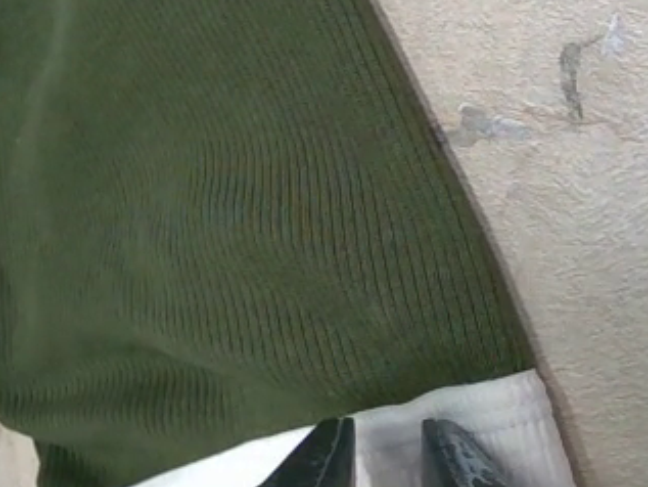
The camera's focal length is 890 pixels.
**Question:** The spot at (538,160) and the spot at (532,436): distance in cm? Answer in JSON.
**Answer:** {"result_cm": 4.4}

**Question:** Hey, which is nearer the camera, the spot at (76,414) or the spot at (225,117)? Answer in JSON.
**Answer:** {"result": "spot at (225,117)"}

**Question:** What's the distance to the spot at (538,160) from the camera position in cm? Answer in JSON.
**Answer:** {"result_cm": 13.6}

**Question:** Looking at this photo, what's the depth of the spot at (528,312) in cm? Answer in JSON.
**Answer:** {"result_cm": 14.2}

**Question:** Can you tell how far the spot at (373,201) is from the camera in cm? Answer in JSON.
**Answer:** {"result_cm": 15.4}

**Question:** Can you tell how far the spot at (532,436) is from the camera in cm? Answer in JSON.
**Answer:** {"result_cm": 13.9}

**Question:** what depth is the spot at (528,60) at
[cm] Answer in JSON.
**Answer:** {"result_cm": 13.4}

